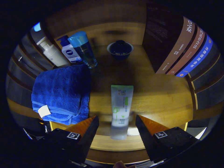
Comparing the dark blue cap seen at (x=64, y=41) with the light blue cap seen at (x=79, y=39), the nearer to the camera is the light blue cap.
The photo places the folded blue towel seen at (x=62, y=92) at a depth of 14.5 centimetres.
Of the two, the dark lidded bowl seen at (x=120, y=49) and the spot at pixel (x=164, y=48), the one nearest the camera is the spot at pixel (x=164, y=48).
From the lens, the spot at pixel (x=76, y=129) is about 8.4 centimetres away.
